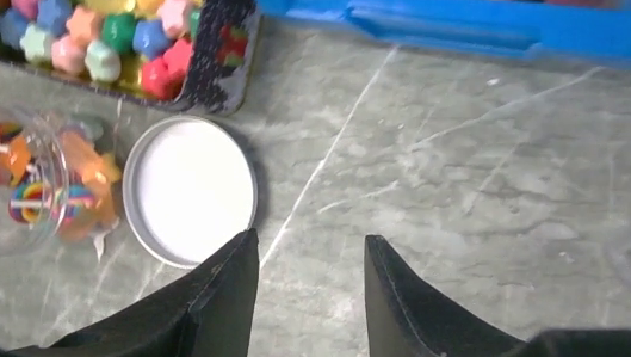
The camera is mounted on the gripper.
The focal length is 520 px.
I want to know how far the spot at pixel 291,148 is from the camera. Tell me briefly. 11.0 inches from the camera.
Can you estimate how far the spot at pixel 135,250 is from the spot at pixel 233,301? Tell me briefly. Best guess: 9.0 inches.
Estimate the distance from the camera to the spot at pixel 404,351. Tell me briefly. 2.7 inches or so.
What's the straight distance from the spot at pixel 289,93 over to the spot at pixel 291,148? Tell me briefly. approx 1.2 inches
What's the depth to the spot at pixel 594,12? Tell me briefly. It's about 7.0 inches away.
